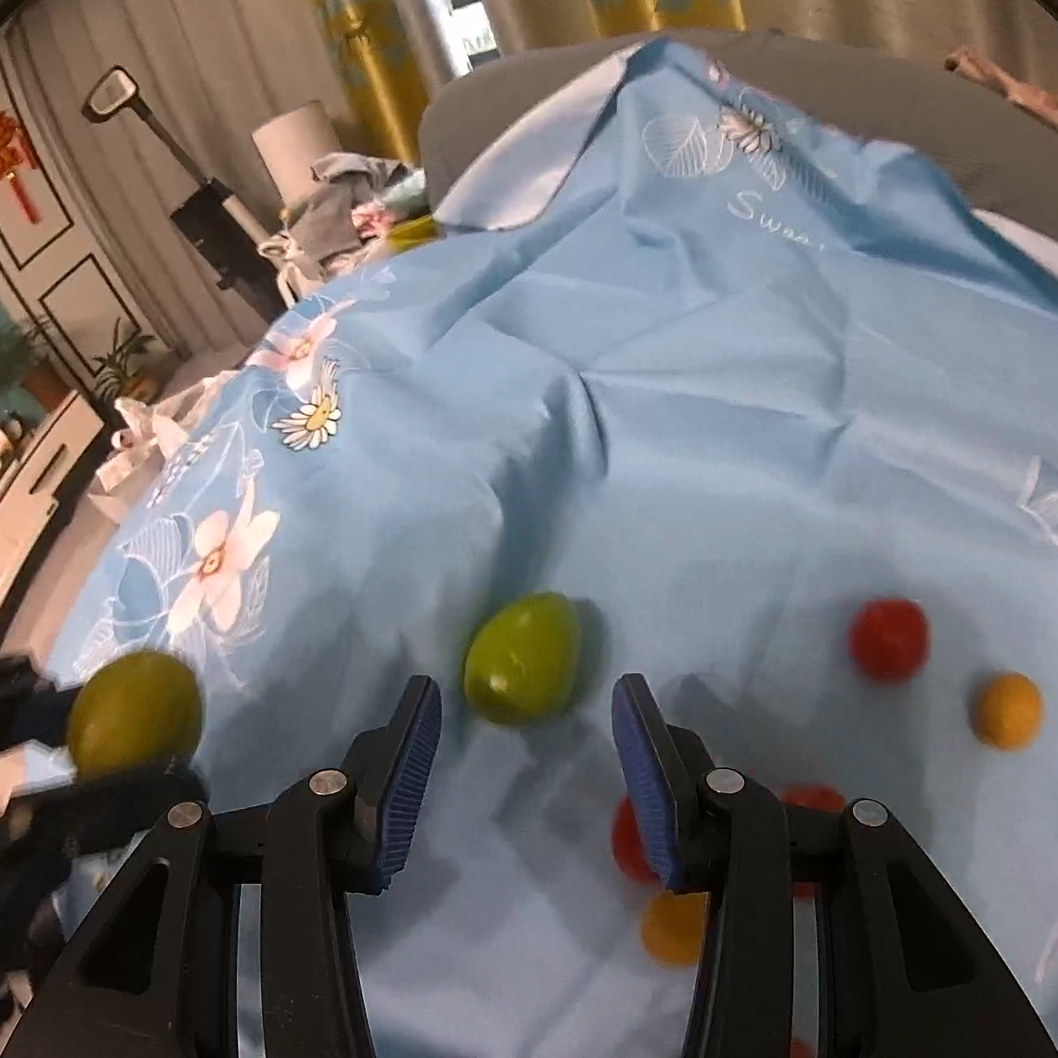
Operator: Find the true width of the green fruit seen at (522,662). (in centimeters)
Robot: Approximately 3.2 cm
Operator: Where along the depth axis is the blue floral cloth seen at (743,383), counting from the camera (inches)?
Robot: Approximately 6.9 in
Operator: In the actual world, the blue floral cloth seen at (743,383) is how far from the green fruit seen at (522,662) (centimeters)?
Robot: Approximately 13.4 cm
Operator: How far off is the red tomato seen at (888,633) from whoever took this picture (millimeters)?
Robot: Approximately 120 mm
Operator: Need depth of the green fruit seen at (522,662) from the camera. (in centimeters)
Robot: Approximately 13.8 cm
